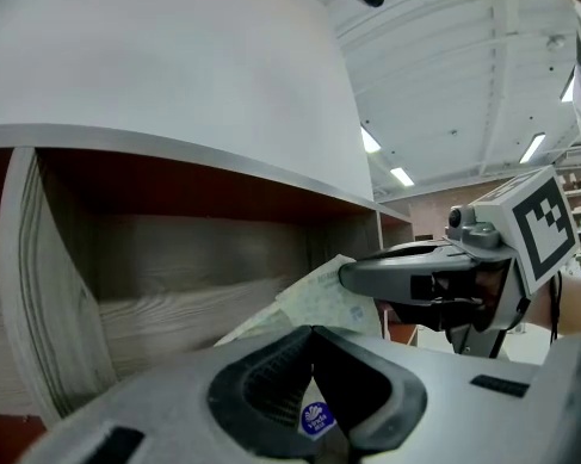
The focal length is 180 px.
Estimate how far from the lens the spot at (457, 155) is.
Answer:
about 253 cm
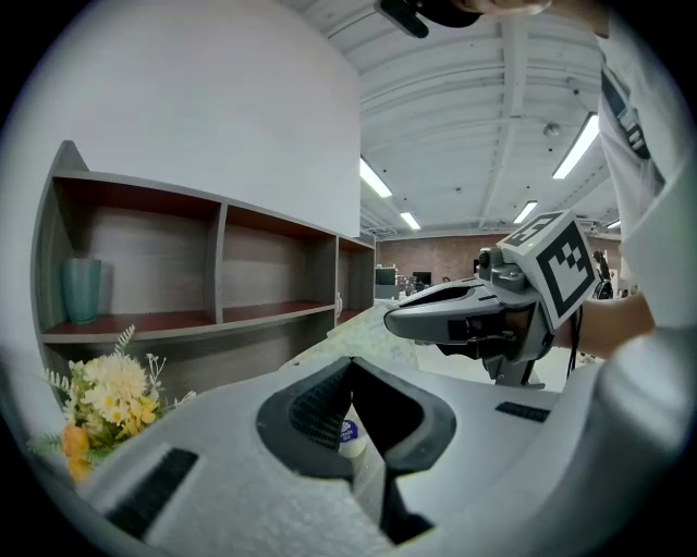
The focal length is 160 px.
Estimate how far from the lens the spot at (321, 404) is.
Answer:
about 7 cm
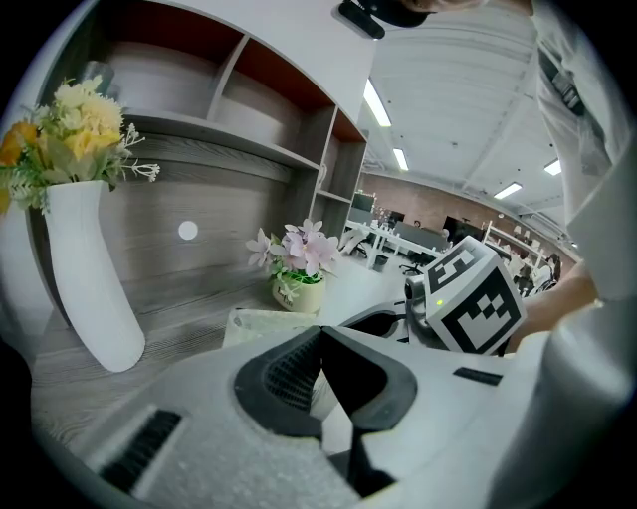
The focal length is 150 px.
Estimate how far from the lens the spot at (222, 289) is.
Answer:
about 31 cm
